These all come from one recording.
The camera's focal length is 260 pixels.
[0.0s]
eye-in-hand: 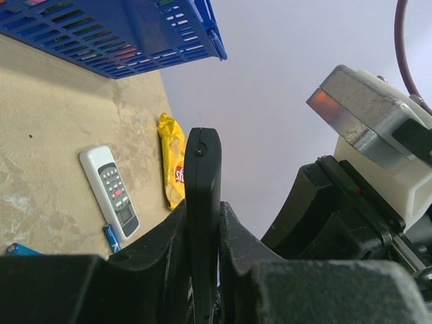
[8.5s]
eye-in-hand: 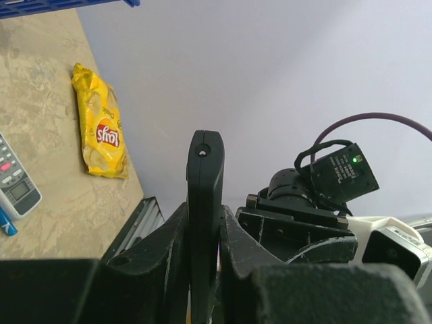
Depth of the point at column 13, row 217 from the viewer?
31.6 cm

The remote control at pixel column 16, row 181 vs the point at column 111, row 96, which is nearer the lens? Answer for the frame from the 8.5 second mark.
the remote control at pixel column 16, row 181

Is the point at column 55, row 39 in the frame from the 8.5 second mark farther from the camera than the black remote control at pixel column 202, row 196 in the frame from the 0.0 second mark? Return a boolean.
true

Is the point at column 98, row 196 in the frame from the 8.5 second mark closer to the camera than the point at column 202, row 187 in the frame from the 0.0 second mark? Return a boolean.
false

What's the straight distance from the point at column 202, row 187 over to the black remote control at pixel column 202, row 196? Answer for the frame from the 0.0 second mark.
0.3 cm

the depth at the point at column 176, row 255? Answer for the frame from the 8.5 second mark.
8.1 cm

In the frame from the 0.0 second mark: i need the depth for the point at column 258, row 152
76.9 cm

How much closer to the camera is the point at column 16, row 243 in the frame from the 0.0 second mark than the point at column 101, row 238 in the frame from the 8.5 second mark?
28.3 cm

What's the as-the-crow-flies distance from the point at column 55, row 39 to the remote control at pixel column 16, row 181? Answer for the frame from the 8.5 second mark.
33.4 cm

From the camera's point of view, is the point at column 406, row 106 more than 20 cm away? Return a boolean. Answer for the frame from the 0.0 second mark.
false

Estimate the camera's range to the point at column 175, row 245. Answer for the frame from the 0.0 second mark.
9.3 cm

